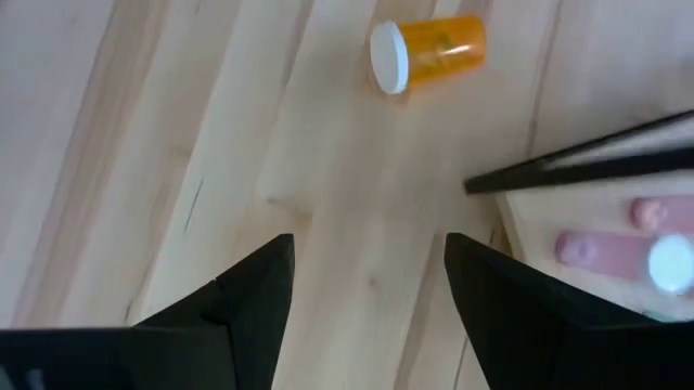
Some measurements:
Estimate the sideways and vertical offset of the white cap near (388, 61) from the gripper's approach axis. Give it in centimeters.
Shift 1.8cm to the right and 5.5cm up.
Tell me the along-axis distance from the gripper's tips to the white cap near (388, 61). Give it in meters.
About 0.143m along the axis.
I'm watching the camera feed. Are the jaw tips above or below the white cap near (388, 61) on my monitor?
In the shot, the jaw tips are below the white cap near (388, 61).
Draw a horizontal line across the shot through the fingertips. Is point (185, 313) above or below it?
In the shot, point (185, 313) is below the fingertips.
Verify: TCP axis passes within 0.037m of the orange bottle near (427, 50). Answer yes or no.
No
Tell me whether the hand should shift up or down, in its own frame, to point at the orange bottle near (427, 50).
Move the gripper up.
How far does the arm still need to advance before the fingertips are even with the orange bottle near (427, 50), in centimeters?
About 14.0cm.
